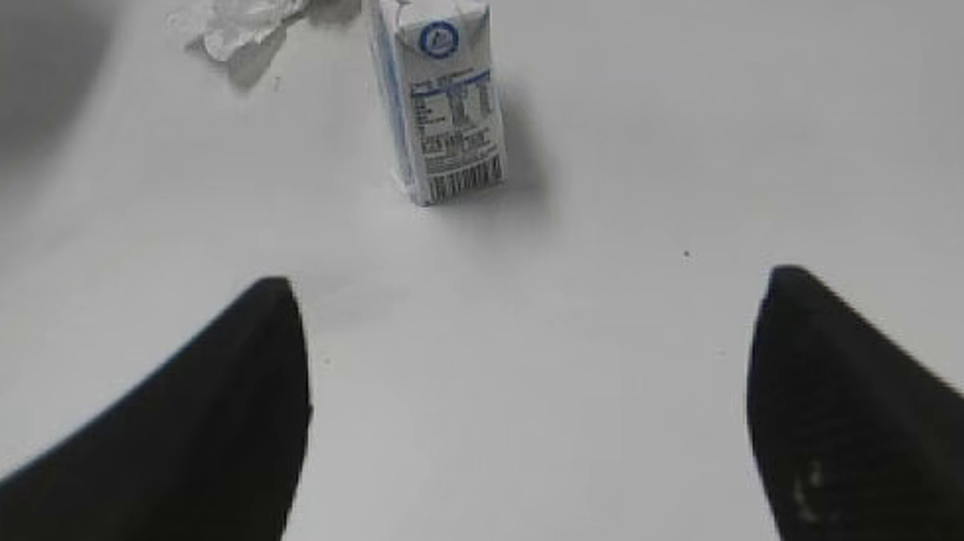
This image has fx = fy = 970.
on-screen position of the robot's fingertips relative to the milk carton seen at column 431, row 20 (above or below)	below
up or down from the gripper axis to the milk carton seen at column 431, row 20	down
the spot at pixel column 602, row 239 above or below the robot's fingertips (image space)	above
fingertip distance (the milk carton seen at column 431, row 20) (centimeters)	21.6
